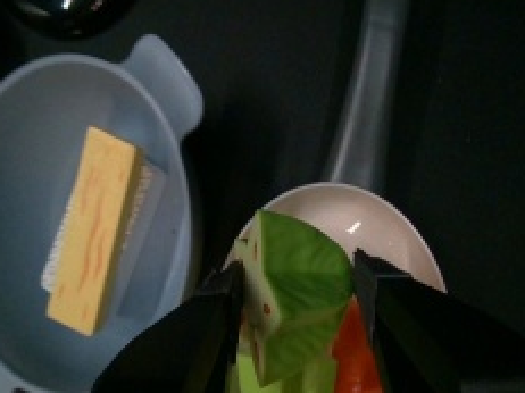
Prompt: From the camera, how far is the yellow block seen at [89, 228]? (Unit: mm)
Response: 163mm

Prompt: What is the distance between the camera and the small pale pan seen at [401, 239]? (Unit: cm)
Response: 17.4cm

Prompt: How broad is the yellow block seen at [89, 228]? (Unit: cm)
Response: 2.7cm

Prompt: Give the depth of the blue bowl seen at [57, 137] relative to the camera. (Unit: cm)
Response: 18.3cm

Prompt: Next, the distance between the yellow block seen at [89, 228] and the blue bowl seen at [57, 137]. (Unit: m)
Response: 0.049m

